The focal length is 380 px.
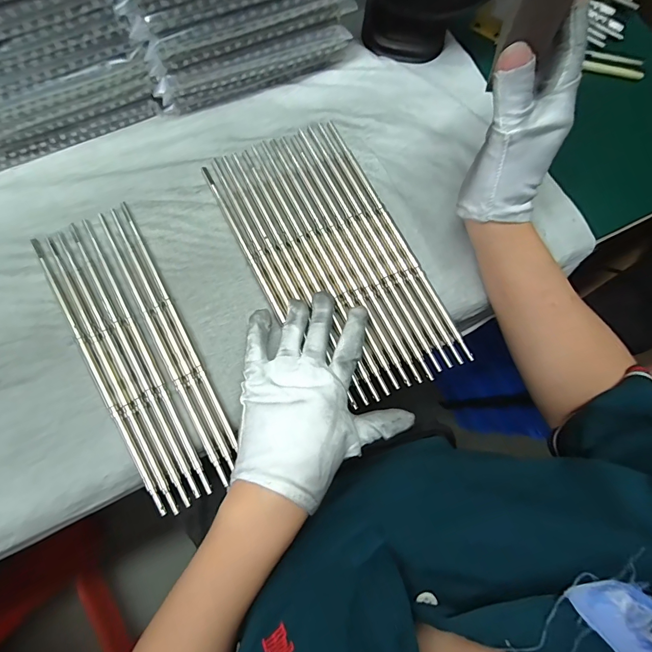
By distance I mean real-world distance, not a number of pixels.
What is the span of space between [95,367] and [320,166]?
10.74 inches

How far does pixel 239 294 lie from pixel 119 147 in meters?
0.193

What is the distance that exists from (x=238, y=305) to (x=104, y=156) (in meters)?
0.201

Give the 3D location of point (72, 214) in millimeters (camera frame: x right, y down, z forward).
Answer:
(-235, -103, 337)

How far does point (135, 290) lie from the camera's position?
1.064 feet

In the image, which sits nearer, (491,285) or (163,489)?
(163,489)

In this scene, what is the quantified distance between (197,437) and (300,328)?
0.396 feet

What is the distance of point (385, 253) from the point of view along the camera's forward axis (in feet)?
1.157

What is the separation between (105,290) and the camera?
32.2 centimetres

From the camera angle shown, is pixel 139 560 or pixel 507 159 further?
pixel 139 560

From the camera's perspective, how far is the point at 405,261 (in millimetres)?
352

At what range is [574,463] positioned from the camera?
24.2 centimetres

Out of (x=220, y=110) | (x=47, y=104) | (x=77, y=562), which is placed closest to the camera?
(x=47, y=104)

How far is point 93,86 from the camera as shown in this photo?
31.7 centimetres

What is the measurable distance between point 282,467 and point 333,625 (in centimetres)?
8.6

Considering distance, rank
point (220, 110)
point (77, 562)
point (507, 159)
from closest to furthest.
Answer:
point (507, 159) → point (220, 110) → point (77, 562)

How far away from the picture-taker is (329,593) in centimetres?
21.6

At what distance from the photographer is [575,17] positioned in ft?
0.811

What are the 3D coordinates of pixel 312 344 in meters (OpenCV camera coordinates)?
(-0.012, 0.015, 0.303)

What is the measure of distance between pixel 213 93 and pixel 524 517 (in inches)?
16.95

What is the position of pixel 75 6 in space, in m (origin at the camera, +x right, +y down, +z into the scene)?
(-0.179, -0.227, 0.261)

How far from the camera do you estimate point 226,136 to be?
0.372 metres

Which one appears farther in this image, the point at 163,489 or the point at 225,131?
the point at 225,131
